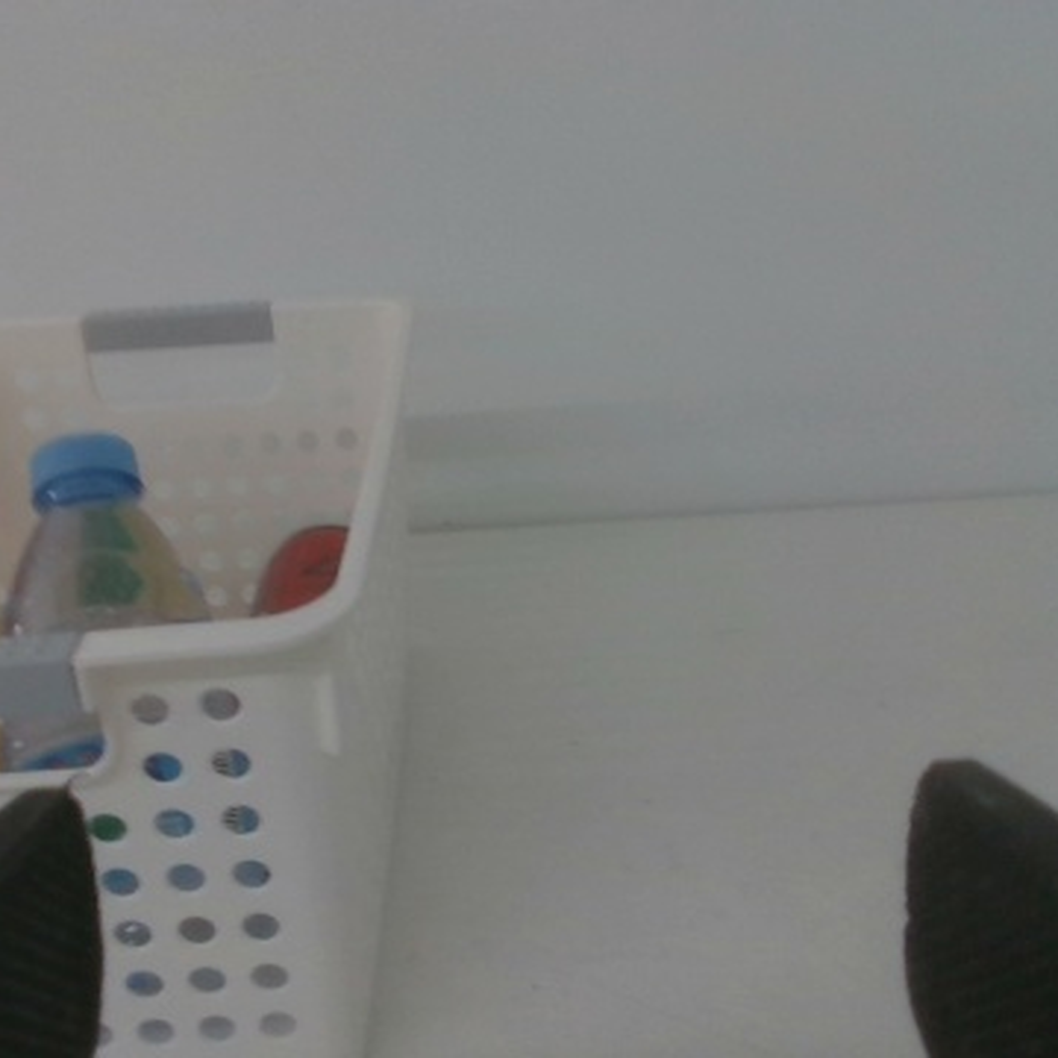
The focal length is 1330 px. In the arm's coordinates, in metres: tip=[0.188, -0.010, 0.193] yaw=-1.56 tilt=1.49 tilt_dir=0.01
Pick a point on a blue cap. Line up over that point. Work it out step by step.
Blue cap: at (86, 468)
Where the gripper would land: below the image
Error right in the image ≈ -0.117 m
Error up in the image ≈ 0.275 m
Image right, in the arm's axes = (cos(yaw), sin(yaw)) = (cos(-1.56), sin(-1.56)) = (0.011, -1.000)
Image up, in the arm's axes = (-sin(yaw), cos(yaw)) = (1.000, 0.011)
Move = error right × image right + error up × image up = -0.117 × (0.011, -1.000) + 0.275 × (1.000, 0.011) = (0.274, 0.120) m
New position = tip + move = (0.188, -0.010) + (0.274, 0.120) = (0.462, 0.110) m
Length of the move = √(0.274² + 0.120²) = 0.299 m
Already lined up (within 0.02 m)? 0.299 ≥ 0.02, so no
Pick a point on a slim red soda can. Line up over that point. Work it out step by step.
Slim red soda can: at (301, 565)
Where the gripper would land: below the image
Error right in the image ≈ -0.063 m
Error up in the image ≈ 0.333 m
Image right, in the arm's axes = (cos(yaw), sin(yaw)) = (cos(-1.56), sin(-1.56)) = (0.011, -1.000)
Image up, in the arm's axes = (-sin(yaw), cos(yaw)) = (1.000, 0.011)
Move = error right × image right + error up × image up = -0.063 × (0.011, -1.000) + 0.333 × (1.000, 0.011) = (0.332, 0.067) m
New position = tip + move = (0.188, -0.010) + (0.332, 0.067) = (0.520, 0.057) m
Length of the move = √(0.332² + 0.067²) = 0.339 m
Already lined up (within 0.02 m)? 0.339 ≥ 0.02, so no
